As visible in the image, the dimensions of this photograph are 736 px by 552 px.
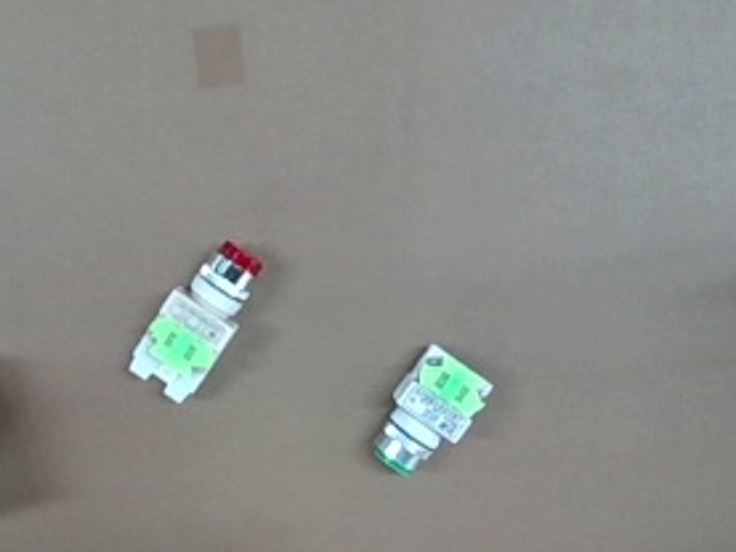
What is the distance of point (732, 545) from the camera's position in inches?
21.90

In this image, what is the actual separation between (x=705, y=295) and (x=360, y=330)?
177mm

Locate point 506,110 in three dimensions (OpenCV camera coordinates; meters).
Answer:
(0.068, -0.081, 0.539)

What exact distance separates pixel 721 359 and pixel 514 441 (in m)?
0.114

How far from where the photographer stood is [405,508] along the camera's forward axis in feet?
1.795

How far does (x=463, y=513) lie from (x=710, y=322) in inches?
6.33

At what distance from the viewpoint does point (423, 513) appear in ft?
1.797

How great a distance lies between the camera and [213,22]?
0.529m

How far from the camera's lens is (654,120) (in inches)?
21.37

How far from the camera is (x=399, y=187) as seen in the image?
53.8 cm

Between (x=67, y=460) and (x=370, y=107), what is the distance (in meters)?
0.244

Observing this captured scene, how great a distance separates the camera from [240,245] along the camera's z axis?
0.535m

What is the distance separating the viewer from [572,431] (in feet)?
1.801

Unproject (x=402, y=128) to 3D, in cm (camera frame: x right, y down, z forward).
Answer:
(1.6, -7.3, 53.7)

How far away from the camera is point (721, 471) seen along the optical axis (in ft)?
1.817

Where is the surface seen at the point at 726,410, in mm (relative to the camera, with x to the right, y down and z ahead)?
(186, 72, 552)

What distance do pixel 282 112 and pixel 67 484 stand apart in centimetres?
22.7

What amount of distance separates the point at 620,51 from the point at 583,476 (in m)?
0.216
